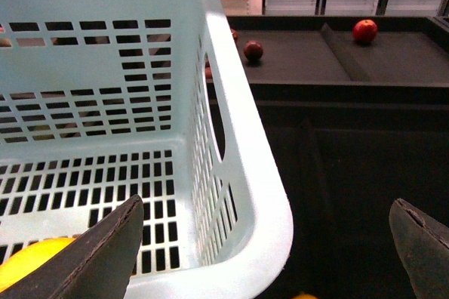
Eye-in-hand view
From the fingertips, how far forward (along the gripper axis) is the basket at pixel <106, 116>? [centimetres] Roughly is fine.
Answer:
24
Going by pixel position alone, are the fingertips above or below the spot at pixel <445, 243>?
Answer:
above
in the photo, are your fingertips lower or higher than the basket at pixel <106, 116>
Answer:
lower
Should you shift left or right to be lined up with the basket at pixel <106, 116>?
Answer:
left
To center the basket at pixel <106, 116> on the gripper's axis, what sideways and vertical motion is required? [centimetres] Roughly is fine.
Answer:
left 17 and down 8
